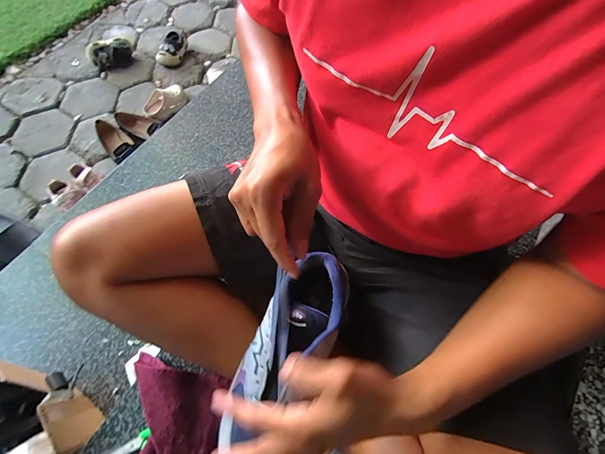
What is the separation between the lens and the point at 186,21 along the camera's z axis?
4.212 ft

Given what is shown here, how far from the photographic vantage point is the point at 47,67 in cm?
117.1

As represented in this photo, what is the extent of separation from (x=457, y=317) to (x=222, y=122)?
0.825 metres

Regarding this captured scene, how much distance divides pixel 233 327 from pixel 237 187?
0.806 feet

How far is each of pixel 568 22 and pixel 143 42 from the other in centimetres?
149.4

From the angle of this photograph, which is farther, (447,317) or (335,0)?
(447,317)

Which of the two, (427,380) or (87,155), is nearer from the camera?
(427,380)

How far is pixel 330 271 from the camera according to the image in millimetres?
385

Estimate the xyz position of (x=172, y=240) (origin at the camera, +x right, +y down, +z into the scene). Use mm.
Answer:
(-173, 18, 403)

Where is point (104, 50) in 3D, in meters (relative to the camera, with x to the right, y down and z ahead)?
(-0.740, -0.660, 1.120)

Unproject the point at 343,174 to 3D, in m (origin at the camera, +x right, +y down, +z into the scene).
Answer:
(0.046, -0.058, 0.334)

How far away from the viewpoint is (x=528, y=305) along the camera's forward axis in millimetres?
293

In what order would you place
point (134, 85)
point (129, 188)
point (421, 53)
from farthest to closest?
point (134, 85) > point (129, 188) > point (421, 53)

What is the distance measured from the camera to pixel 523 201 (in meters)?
0.220

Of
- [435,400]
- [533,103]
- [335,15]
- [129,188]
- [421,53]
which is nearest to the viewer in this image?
[533,103]

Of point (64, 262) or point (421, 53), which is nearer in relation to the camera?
point (421, 53)

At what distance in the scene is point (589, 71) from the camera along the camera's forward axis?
15.4 centimetres

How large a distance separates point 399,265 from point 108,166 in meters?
1.037

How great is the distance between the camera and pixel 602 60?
0.488ft

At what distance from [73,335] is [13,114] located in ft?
3.032

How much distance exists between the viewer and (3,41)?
116.2 cm

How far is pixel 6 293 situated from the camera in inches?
28.33

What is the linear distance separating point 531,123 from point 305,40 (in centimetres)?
18.2
